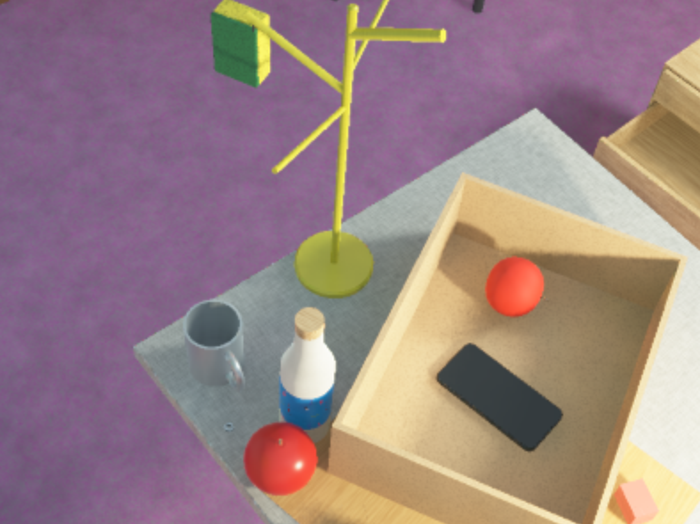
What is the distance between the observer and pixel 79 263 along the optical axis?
7.628 feet

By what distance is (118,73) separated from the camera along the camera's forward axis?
2.656 m

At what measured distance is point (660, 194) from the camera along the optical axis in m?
2.097

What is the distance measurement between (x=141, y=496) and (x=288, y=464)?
36.45 inches

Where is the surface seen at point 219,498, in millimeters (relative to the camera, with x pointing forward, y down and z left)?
(2034, 445, 246)

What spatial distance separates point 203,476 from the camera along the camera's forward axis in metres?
2.057

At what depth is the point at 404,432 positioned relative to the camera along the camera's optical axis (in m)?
1.293

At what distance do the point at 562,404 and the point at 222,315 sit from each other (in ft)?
1.414

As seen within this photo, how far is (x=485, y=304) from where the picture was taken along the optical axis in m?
1.406

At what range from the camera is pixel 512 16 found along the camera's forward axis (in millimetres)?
2857

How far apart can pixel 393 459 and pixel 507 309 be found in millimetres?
289

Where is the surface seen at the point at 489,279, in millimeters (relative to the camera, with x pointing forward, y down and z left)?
(1365, 23, -177)

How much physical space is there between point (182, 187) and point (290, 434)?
52.94 inches

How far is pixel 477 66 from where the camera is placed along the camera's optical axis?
274.1 centimetres
